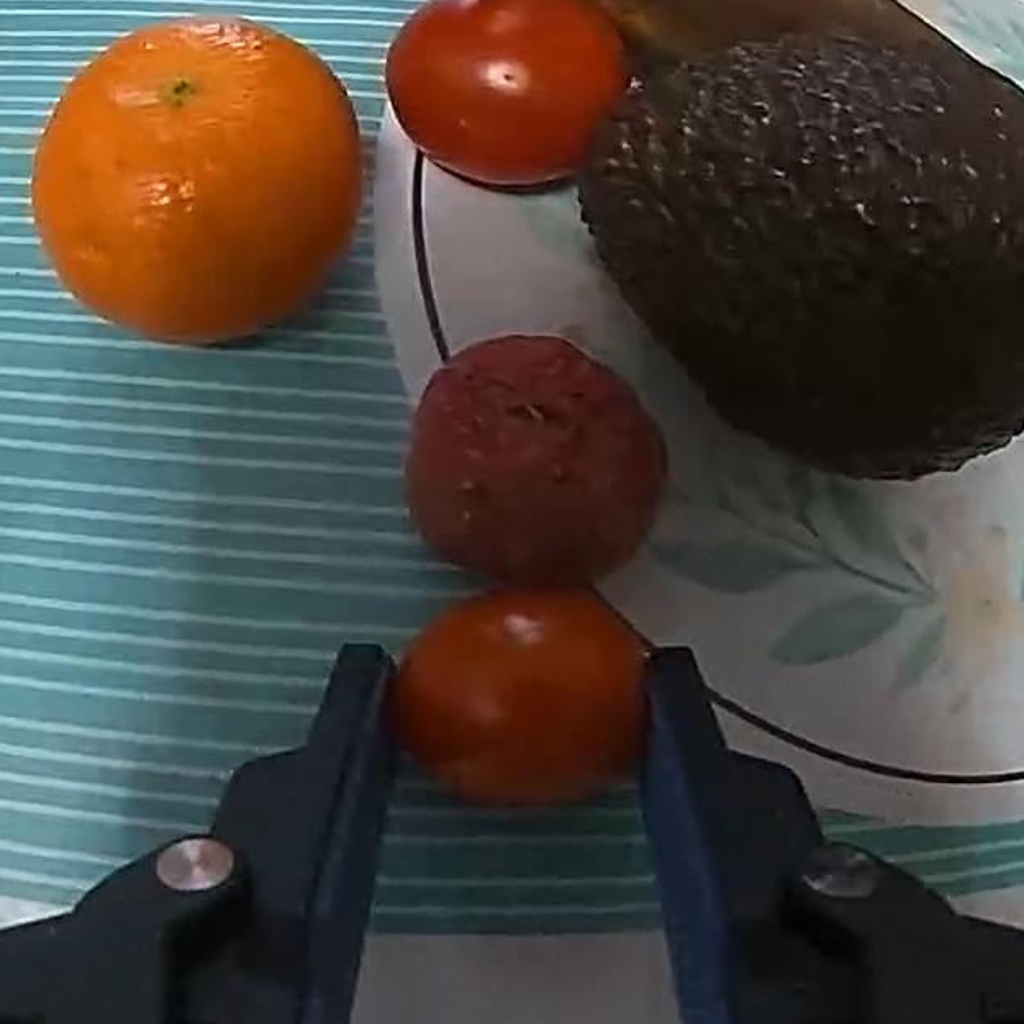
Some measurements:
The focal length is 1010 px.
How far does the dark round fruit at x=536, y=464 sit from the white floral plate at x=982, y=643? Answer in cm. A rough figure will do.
Straight line: 8 centimeters.
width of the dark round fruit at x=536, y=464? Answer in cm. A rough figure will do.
Roughly 3 centimeters.
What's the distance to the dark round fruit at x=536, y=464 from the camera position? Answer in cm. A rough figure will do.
Approximately 12 centimeters.
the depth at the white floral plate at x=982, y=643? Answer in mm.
It's roughly 146 millimeters from the lens.
